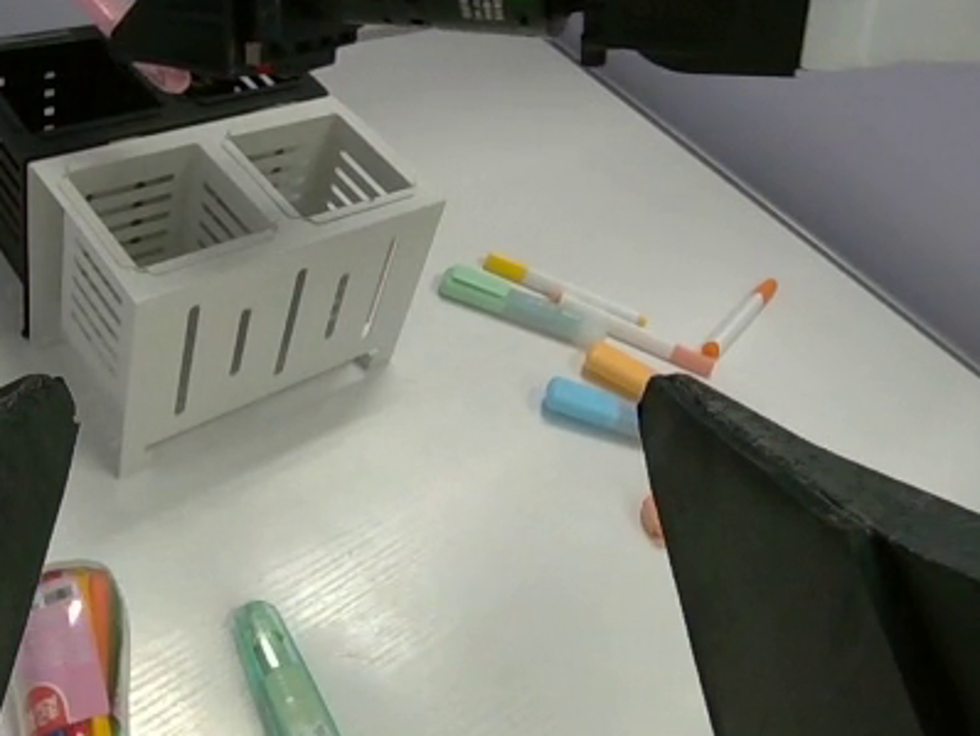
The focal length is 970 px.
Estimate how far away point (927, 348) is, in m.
0.762
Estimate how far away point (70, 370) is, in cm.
53.9
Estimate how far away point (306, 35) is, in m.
0.394
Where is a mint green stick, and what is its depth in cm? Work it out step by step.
Location: (286, 692)
Opposite edges: (257, 710), (314, 681)
Size in pixels = √((314 − 257)² + (710 − 681)²) = 64 px
Real size ≈ 2.8 cm
Depth = focal length × real size / size in pixels = 970 × 2.8 / 64 = 42.4 cm
